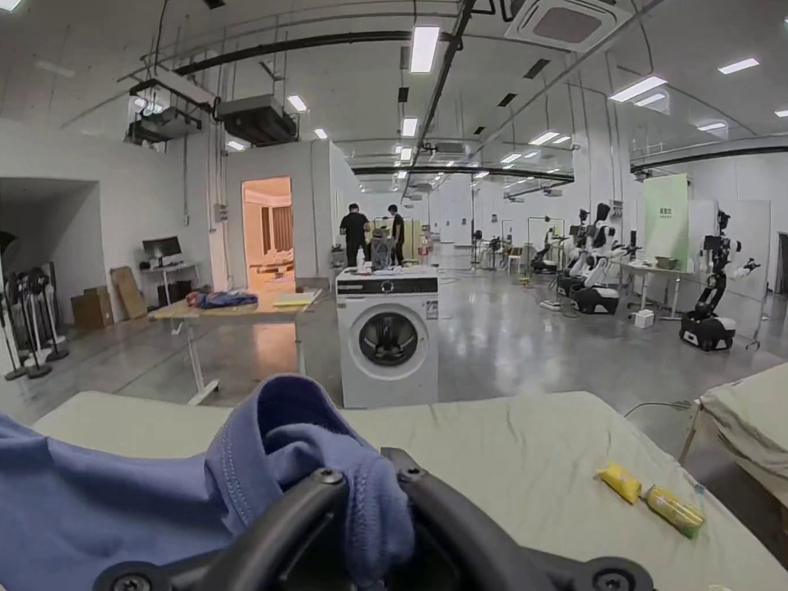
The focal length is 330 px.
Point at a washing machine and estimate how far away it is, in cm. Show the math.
Location: (385, 309)
Edges: (339, 340), (433, 335)
Apparent span = sqrt((433 - 339)**2 + (340 - 335)**2) = 94 px
Actual span ~ 55.5 cm
Distance = focal length * actual span / apparent span = 330 * 55.5 / 94 = 194.8 cm
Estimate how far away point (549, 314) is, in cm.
420.1
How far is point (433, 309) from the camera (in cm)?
188.9
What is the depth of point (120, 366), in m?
2.684
